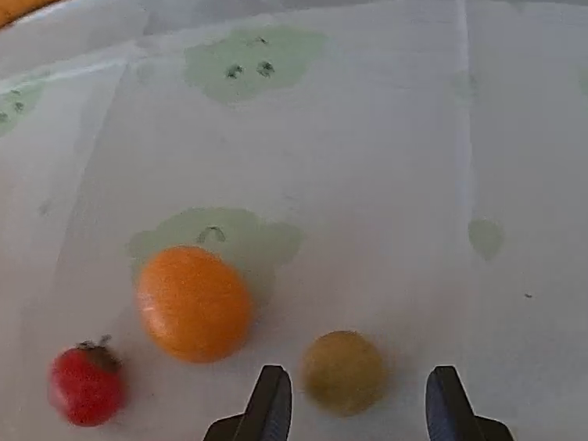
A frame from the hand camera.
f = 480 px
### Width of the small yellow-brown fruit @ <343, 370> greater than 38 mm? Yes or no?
No

